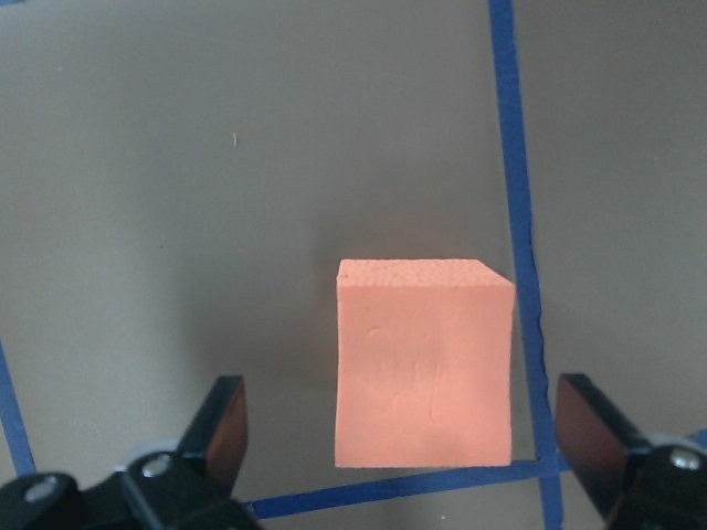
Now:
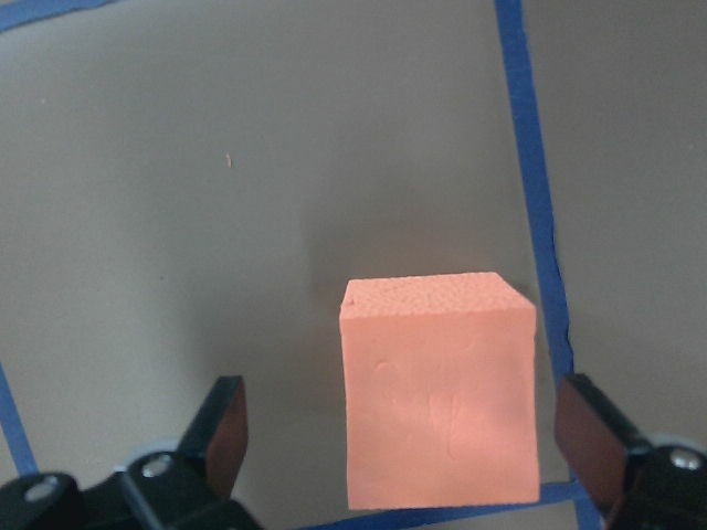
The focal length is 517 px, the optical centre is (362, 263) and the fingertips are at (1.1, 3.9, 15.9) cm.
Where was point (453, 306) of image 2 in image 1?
[440, 281]
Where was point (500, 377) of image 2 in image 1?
[480, 348]
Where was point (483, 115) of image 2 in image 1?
[472, 116]
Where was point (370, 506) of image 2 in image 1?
[355, 465]
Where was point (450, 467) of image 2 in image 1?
[431, 430]
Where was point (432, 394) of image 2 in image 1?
[418, 361]
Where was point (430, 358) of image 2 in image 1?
[417, 327]
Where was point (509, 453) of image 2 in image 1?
[485, 418]
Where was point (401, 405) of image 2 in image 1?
[389, 370]
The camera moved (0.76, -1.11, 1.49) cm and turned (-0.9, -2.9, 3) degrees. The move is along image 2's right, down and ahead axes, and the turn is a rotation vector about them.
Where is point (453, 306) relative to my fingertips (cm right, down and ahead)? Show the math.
Same point in image 1: (440, 281)
Lens distortion: small
Without the rotation = (440, 281) rotated by (0.9, 2.9, -3) degrees = (468, 268)
Disparity in y = 268 − 306 = -38 px
Pixels from centre = 268 − 263 = 5 px
Depth = (focal length × move down − pixels from centre × move ahead) ÷ disparity = (517 × (-1.11) − 5 × 1.49) ÷ (-38) = (-573.87 − 7.45) ÷ (-38) = -581.32 ÷ (-38) = 15.3 cm
Right of the camera = (x − centre x) × depth ÷ focal length = (453 − 362) × 15.3 ÷ 517 = 2.7 cm
Down from the camera = (y − centre y) × depth ÷ focal length = (306 − 263) × 15.3 ÷ 517 = 1.3 cm
From the fingertips = (right, down, depth) − fingertips = (2.7, 1.3, 15.3) − (1.1, 3.9, 15.9) = (1.6, -2.6, -0.6) cm
Between the fingers? no
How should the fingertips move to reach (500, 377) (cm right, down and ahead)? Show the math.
Same point in image 1: (480, 348)
Lens distortion: small
Without the rotation = (480, 348) rotated by (0.9, 2.9, -3) degrees = (512, 334)
Disparity in y = 334 − 377 = -43 px
Pixels from centre = 334 − 263 = 71 px
Depth = (focal length × move down − pixels from centre × move ahead) ÷ disparity = (517 × (-1.11) − 71 × 1.49) ÷ (-43) = (-573.87 − 105.79) ÷ (-43) = -679.66 ÷ (-43) = 15.8 cm
Right of the camera = (x − centre x) × depth ÷ focal length = (500 − 362) × 15.8 ÷ 517 = 4.2 cm
Down from the camera = (y − centre y) × depth ÷ focal length = (377 − 263) × 15.8 ÷ 517 = 3.5 cm
From the fingertips = (right, down, depth) − fingertips = (4.2, 3.5, 15.8) − (1.1, 3.9, 15.9) = (3.1, -0.4, -0.1) cm
Between the fingers? maybe
